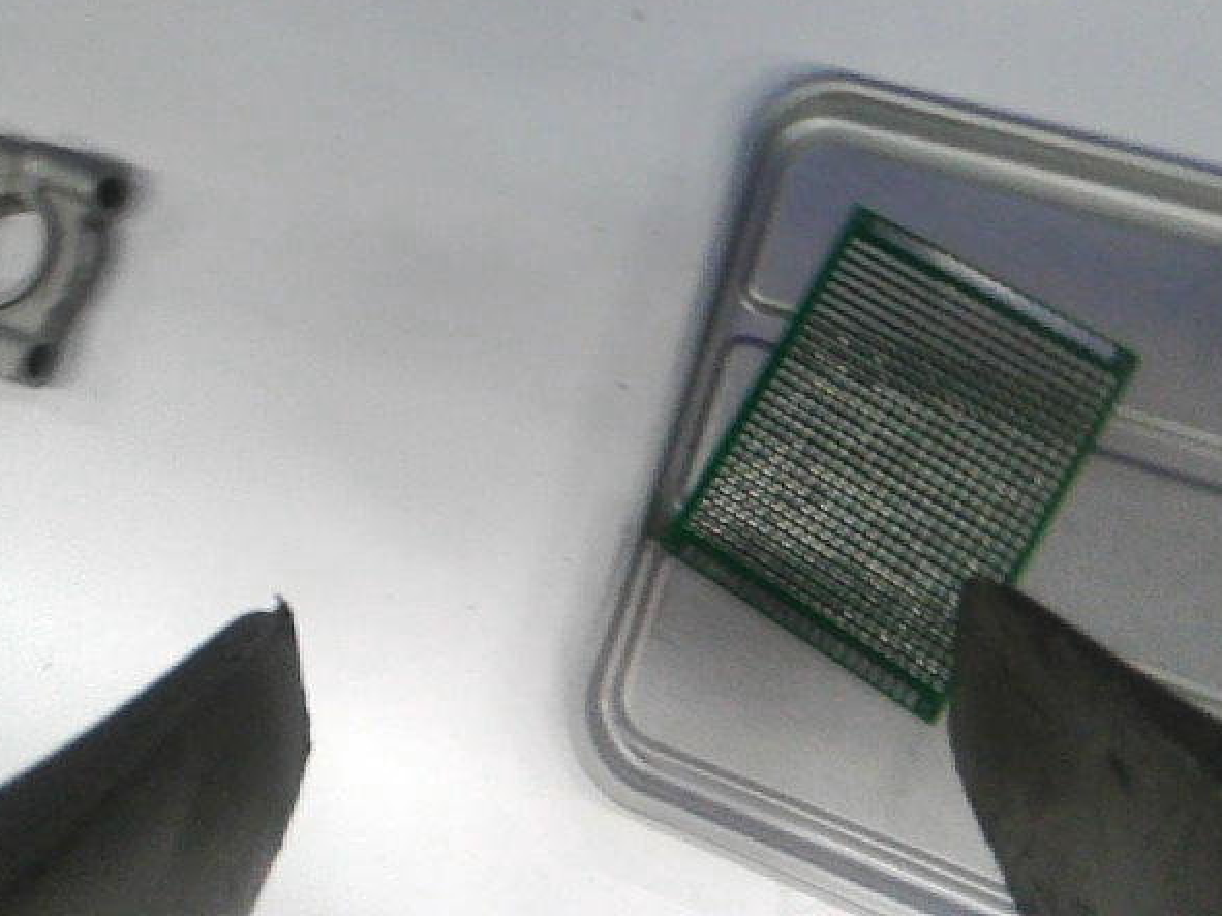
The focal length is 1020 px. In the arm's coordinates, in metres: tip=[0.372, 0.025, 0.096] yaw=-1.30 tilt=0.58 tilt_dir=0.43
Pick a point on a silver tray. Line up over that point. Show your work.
Silver tray: pixel (730, 735)
Where the gripper would land: (676, 651)
Offset right in the image ≈ 0.010 m
Offset up in the image ≈ -0.015 m
Image right, in the arm's axes = (cos(yaw), sin(yaw)) = (cos(-1.30), sin(-1.30)) = (0.267, -0.964)
Image up, in the arm's axes = (-sin(yaw), cos(yaw)) = (0.964, 0.267)
Move = offset right * image right + offset up * image up = 0.010 * (0.267, -0.964) + (-0.015) * (0.964, 0.267) = (-0.012, -0.014) m
Goal = tip + move = (0.372, 0.025) + (-0.012, -0.014) = (0.360, 0.011) m
Length of the move = sqrt((-0.012)^2 + (-0.014)^2) = 0.018 m
Lined up to begin with (within 0.02 m)? 0.018 < 0.02, so yes
